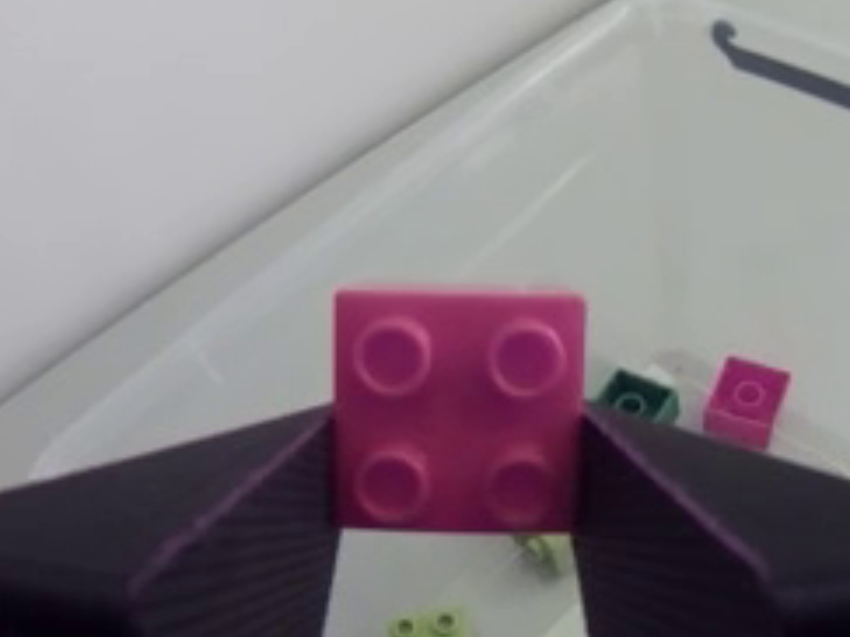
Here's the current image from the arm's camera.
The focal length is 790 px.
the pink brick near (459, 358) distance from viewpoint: 0.096 m
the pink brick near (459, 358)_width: 0.031 m
